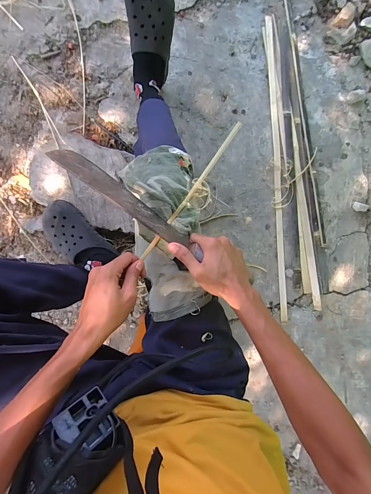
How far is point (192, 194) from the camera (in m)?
0.473
